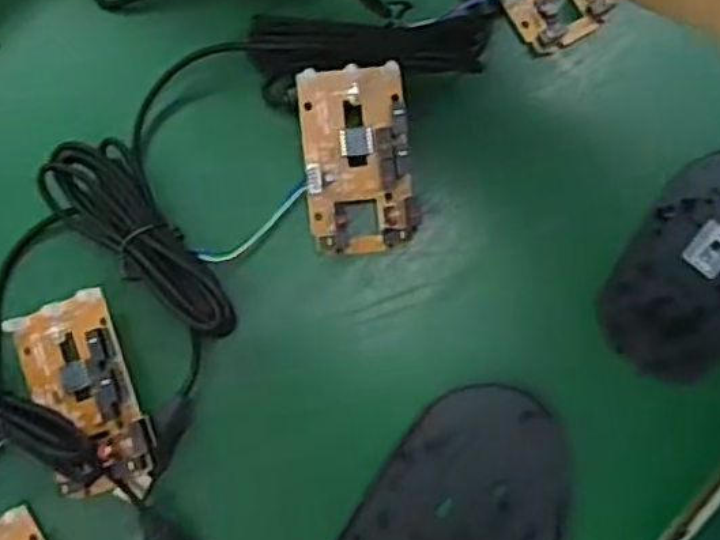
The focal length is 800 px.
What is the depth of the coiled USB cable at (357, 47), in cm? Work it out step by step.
Edge pixels: (244, 50), (488, 44)
Physical size ≈ 10.6 cm
Size in pixels = √((488 - 244)² + (50 - 44)²) = 244 px
Depth = focal length · physical size / size in pixels = 800 · 10.6 / 244 = 34.8 cm
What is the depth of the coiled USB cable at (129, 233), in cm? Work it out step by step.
Edge pixels: (56, 149), (235, 328)
Physical size ≈ 10.6 cm
Size in pixels = √((235 - 56)² + (328 - 149)²) = 253 px
Depth = focal length · physical size / size in pixels = 800 · 10.6 / 253 = 33.5 cm
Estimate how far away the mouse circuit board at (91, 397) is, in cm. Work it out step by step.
Edge pixels: (67, 298), (141, 495)
Physical size ≈ 8.5 cm
Size in pixels = √((141 - 67)² + (495 - 298)²) = 210 px
Depth = focal length · physical size / size in pixels = 800 · 8.5 / 210 = 32.4 cm
